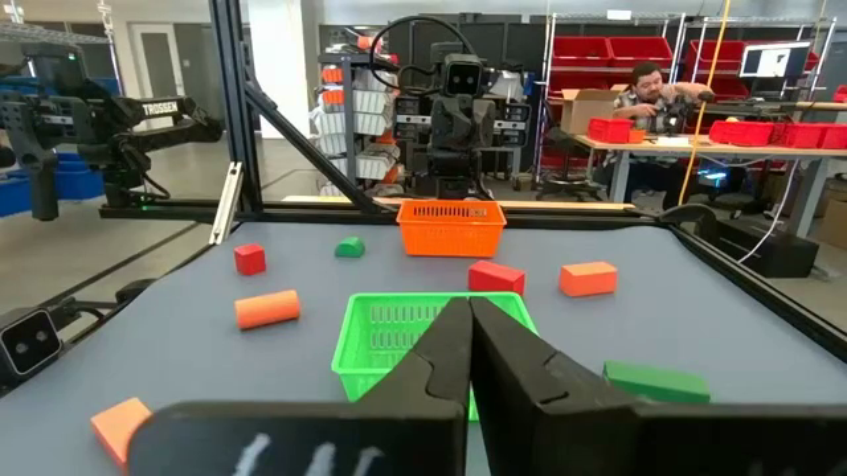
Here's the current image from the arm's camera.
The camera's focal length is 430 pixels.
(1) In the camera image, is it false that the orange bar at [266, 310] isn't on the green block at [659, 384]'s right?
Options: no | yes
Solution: no
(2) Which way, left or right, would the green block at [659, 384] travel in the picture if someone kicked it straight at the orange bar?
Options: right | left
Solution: left
